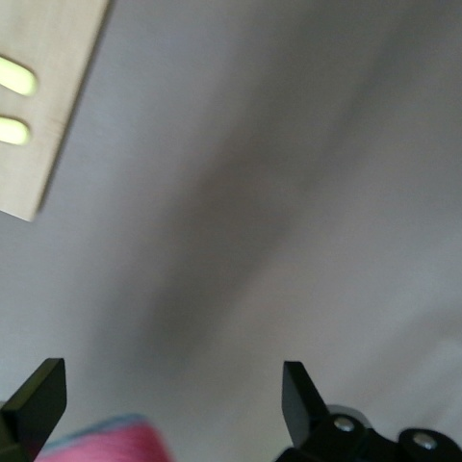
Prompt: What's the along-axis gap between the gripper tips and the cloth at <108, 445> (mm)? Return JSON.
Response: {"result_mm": 22}

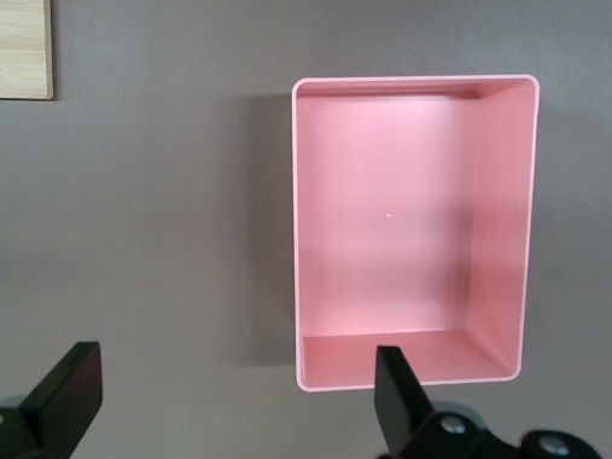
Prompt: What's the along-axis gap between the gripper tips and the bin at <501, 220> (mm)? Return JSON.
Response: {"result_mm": 353}

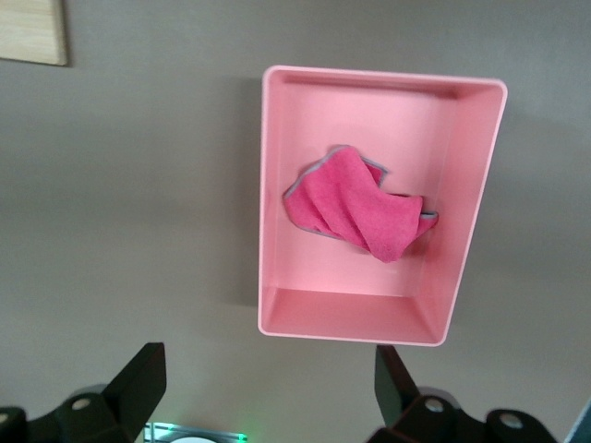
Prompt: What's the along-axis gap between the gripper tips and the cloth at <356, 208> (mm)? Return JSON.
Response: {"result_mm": 303}

